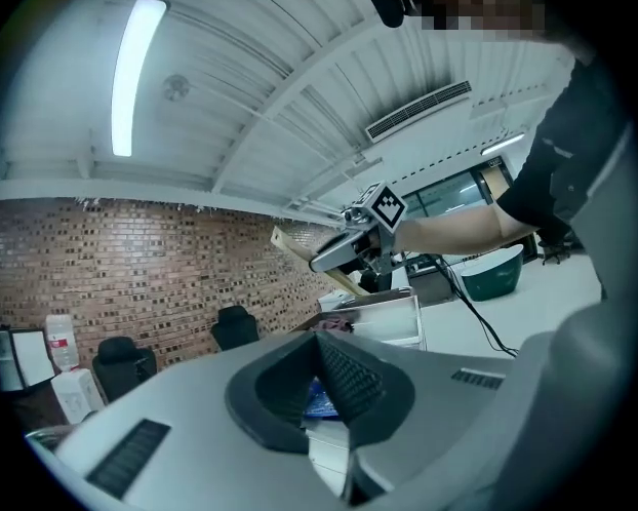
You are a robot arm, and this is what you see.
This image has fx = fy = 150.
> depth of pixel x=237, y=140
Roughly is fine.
That's 1.8 metres.
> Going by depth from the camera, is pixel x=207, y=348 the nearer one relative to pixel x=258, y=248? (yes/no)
yes
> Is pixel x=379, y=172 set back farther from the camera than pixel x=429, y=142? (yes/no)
yes
